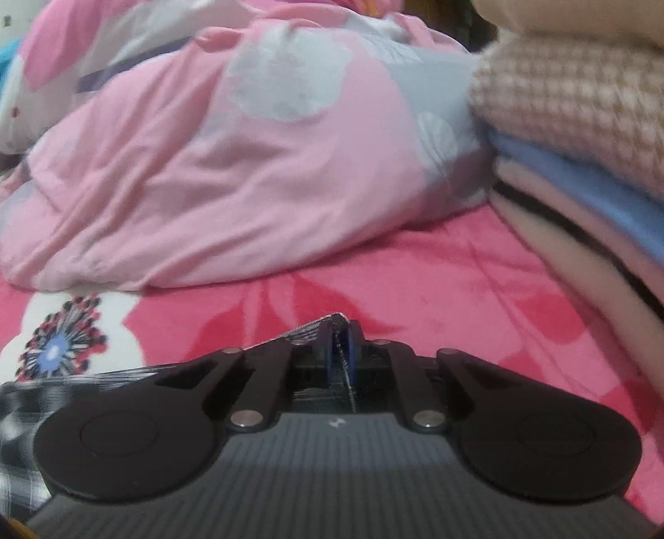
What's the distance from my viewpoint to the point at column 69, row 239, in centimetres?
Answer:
about 23.0 cm
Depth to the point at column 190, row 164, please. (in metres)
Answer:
about 0.231 m
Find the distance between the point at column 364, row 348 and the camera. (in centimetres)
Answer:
about 10.4 cm
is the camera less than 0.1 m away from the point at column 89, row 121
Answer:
no
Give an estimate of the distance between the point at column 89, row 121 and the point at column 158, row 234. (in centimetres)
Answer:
about 22.3 cm
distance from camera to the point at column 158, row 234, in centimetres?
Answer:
about 22.8 cm
